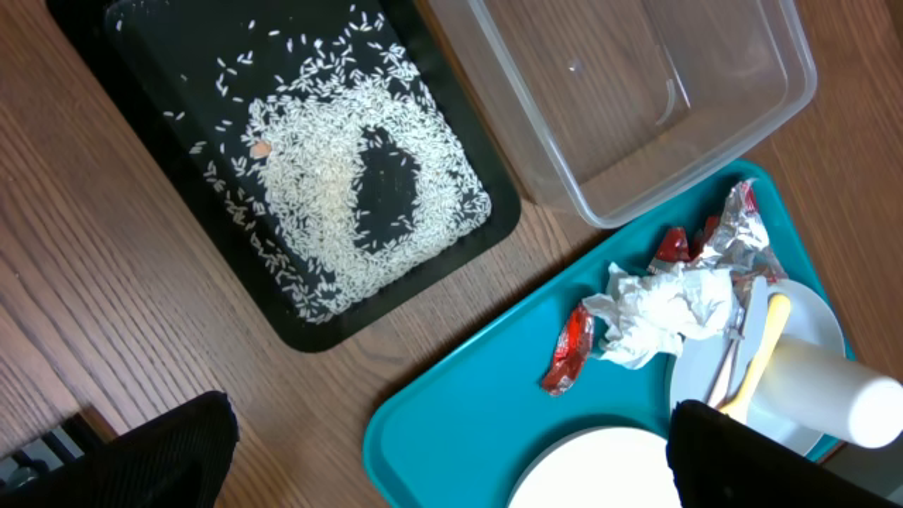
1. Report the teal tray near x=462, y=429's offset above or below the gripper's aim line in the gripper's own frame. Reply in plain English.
The up/down offset of the teal tray near x=462, y=429 from the tool axis, in the gripper's frame, is 21.7 centimeters down.
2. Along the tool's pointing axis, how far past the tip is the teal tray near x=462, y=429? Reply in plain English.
In the gripper's forward direction, the gap from the tips to the teal tray near x=462, y=429 measures 19.9 centimeters.
